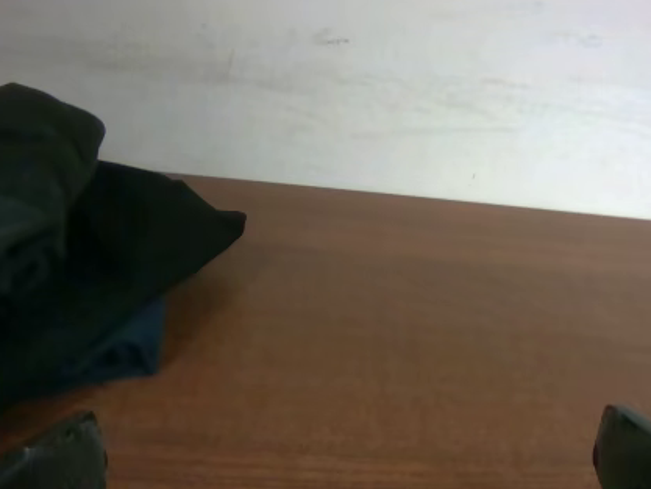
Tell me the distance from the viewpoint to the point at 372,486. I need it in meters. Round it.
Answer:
About 0.27 m.
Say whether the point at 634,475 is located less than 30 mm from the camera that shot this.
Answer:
No.
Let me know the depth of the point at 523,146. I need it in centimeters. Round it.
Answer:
About 59 cm.
